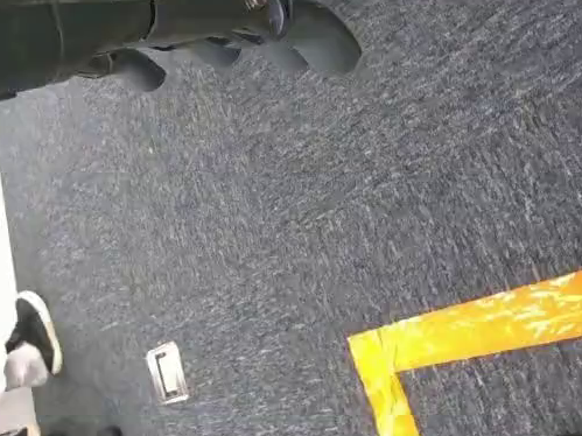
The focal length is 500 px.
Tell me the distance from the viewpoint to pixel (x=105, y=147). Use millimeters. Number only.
979
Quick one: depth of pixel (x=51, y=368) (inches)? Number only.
46.1
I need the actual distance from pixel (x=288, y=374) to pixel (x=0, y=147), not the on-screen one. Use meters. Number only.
1.166
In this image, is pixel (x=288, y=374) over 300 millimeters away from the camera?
yes
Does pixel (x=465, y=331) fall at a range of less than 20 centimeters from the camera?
no
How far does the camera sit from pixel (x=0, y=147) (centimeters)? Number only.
136.8
